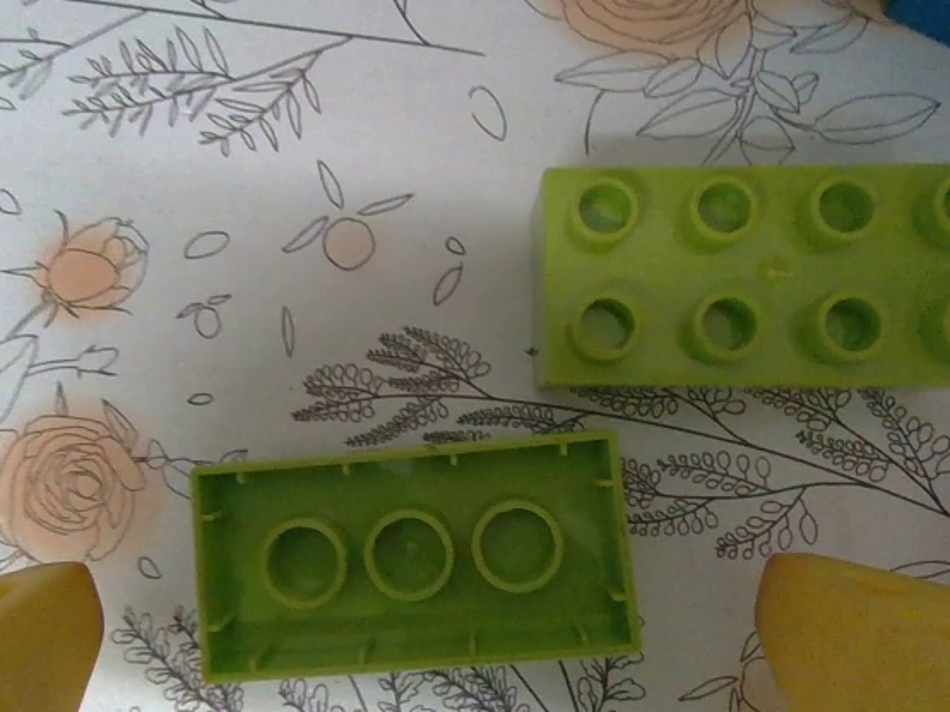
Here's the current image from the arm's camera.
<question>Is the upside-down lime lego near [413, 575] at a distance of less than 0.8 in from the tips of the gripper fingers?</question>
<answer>yep</answer>
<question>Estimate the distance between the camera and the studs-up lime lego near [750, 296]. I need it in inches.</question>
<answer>3.5</answer>
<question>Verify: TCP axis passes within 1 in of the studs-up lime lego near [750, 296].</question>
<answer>nope</answer>
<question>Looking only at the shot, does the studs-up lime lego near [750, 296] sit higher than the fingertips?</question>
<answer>yep</answer>
